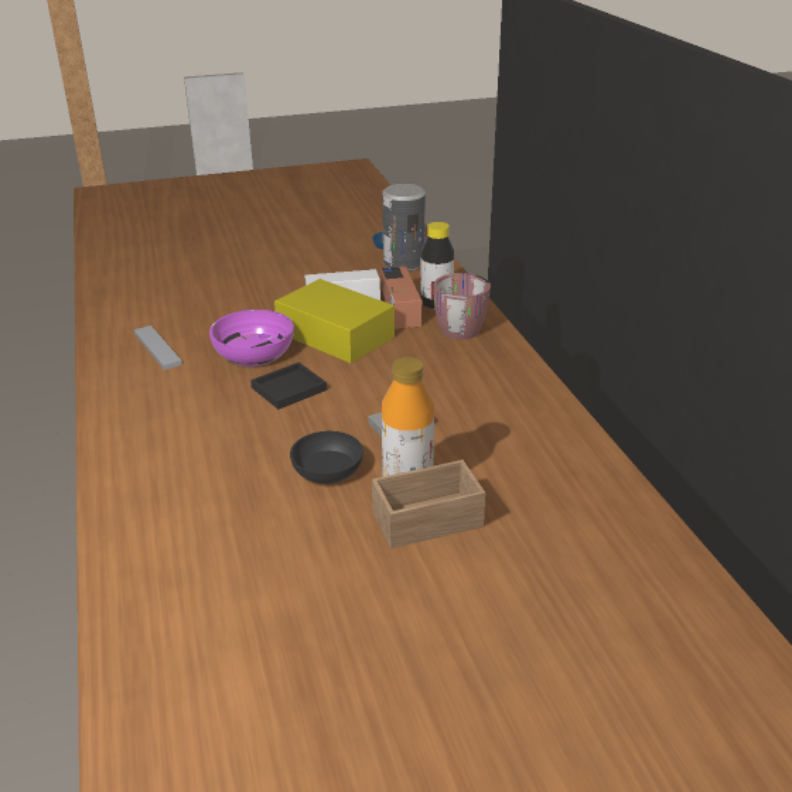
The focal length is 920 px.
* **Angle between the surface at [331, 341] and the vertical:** 0 degrees
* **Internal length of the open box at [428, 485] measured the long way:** 9.0 cm
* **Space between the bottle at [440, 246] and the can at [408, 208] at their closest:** 8.5 cm
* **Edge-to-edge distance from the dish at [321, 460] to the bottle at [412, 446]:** 2.6 cm
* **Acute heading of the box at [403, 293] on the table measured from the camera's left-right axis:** 80 degrees
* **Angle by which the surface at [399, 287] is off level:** 0 degrees
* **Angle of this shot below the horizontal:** 32 degrees
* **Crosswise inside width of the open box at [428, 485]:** 5.0 cm
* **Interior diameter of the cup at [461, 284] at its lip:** 6.8 cm
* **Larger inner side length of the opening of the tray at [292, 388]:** 6.4 cm
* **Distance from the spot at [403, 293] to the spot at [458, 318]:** 10.0 cm
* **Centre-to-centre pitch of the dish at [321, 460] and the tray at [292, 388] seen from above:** 17.5 cm
